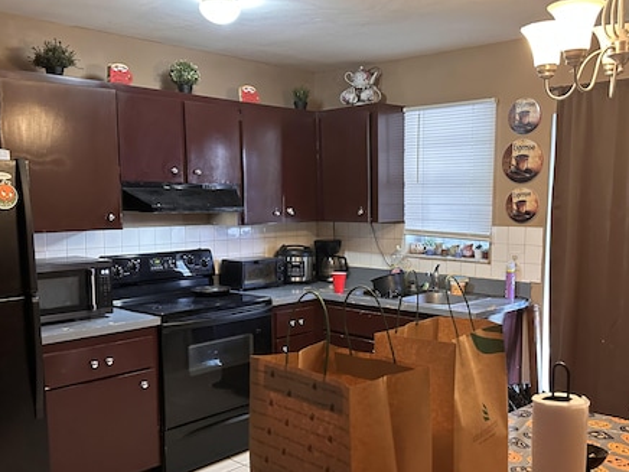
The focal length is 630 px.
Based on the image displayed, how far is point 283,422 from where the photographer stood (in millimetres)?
1046

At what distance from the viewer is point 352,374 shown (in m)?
1.17

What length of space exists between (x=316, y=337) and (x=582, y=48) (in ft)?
8.89

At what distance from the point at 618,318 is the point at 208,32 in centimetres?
276

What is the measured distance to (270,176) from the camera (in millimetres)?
4209

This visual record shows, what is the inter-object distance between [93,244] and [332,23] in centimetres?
182

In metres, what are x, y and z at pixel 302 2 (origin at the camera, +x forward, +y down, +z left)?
(3.07, -1.10, 0.05)

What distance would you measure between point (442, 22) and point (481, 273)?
1.53 meters

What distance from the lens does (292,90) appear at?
4.70m

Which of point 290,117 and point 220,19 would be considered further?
point 290,117

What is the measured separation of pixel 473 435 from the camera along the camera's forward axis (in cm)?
119

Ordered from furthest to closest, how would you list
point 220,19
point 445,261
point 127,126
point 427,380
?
point 445,261 > point 127,126 > point 220,19 > point 427,380

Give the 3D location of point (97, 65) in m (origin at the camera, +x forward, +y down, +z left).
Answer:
(3.71, -0.96, 1.22)

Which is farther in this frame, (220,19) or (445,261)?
(445,261)

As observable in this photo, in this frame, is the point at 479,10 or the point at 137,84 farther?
the point at 137,84

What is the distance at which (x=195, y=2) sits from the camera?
3.11m

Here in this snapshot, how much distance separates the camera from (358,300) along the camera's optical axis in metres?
3.88

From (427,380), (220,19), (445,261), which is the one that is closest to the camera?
(427,380)

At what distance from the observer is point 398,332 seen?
52.1 inches

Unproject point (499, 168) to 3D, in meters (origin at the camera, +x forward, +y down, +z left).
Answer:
(3.88, -0.42, -1.14)

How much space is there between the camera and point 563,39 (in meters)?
1.73

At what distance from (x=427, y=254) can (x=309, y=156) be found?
41.9 inches

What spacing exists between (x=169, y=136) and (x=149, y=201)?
0.42 m
